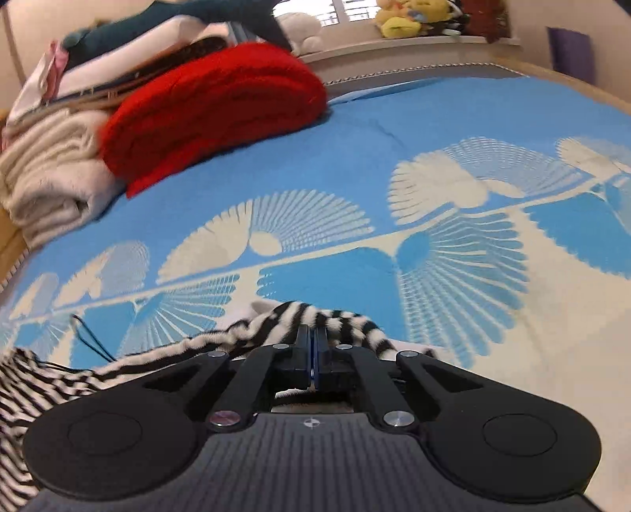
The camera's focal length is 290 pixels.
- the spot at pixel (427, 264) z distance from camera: 0.26 m.
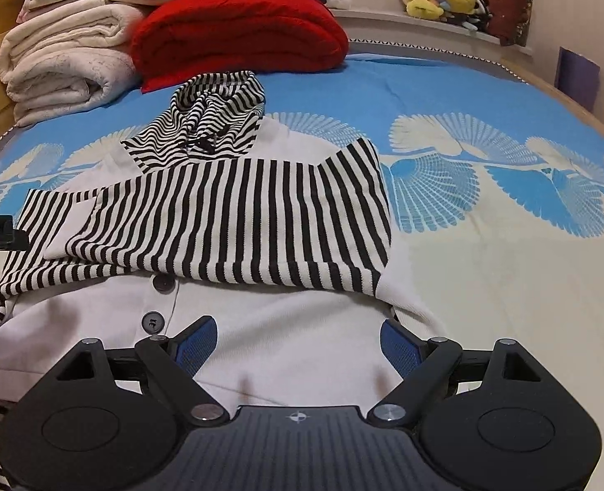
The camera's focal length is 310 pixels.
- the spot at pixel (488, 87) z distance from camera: 0.75 m.
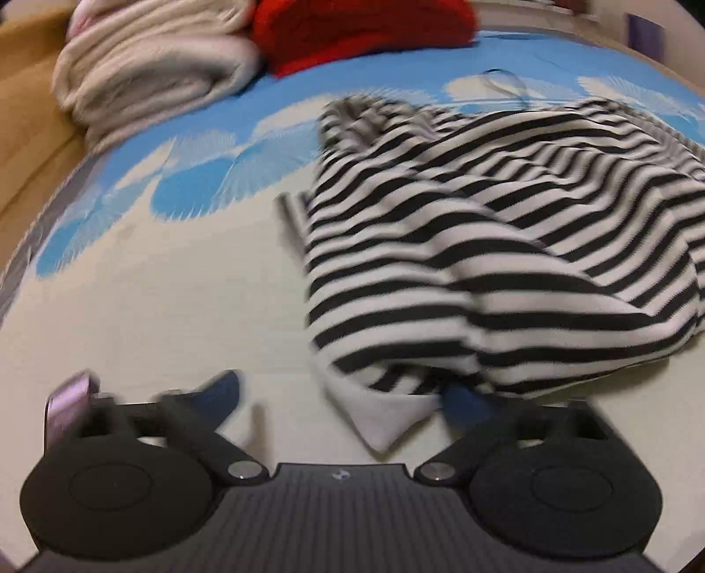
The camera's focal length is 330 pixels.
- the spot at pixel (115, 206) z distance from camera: 0.42 m.
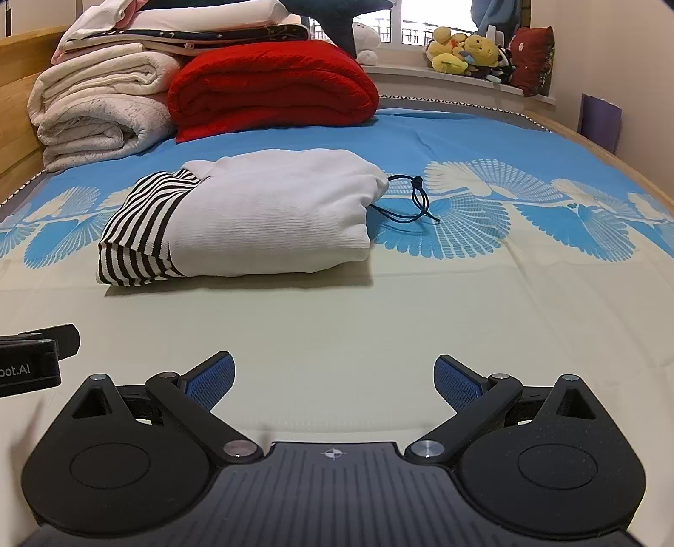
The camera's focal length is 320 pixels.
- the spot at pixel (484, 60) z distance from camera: 1.15 m.
